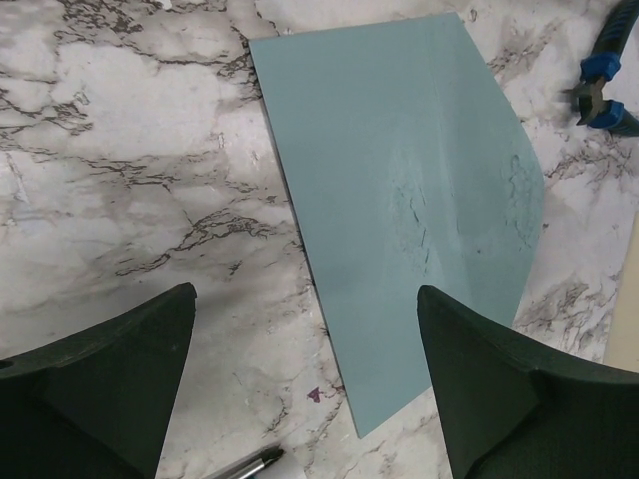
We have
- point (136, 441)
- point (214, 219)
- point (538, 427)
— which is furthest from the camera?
point (214, 219)

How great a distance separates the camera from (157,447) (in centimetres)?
11.4

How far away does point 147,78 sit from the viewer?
0.502ft

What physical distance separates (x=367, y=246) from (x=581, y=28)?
0.260 m

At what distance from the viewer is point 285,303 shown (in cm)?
19.6

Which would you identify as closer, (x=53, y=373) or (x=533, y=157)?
(x=53, y=373)

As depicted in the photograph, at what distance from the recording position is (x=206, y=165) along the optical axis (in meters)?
0.168

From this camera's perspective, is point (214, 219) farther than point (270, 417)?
No

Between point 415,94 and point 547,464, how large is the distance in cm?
20.0

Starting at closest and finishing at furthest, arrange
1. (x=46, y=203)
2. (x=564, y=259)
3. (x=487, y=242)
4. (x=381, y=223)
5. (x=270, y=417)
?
1. (x=46, y=203)
2. (x=270, y=417)
3. (x=381, y=223)
4. (x=487, y=242)
5. (x=564, y=259)

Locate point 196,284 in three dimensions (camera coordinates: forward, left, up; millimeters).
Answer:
(172, 54, -20)

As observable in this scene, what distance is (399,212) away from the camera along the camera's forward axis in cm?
22.6

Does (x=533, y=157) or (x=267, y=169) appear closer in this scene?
(x=267, y=169)

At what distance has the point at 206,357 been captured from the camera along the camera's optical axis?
178 mm

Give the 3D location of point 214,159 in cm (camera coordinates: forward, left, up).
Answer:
(17.0, 4.5, 3.5)

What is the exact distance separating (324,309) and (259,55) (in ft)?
0.415

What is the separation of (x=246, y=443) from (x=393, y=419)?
0.099m

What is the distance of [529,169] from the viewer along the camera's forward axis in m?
0.288

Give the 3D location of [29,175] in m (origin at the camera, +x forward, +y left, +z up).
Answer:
(0.138, 0.102, 0.023)

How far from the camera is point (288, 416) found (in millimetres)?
204

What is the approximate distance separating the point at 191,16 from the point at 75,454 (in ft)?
0.512

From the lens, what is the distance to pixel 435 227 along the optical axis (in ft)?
0.797

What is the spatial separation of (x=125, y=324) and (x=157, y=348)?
1.6cm
